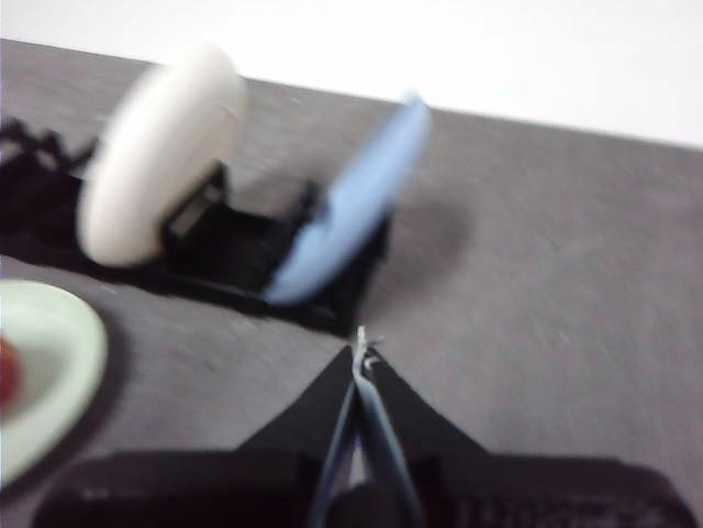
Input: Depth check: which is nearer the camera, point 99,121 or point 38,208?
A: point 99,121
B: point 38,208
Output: B
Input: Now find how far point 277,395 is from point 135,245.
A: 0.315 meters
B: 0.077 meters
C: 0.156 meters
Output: C
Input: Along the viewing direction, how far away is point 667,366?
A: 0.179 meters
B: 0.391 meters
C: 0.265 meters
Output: B
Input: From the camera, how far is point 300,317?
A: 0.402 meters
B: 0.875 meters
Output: A
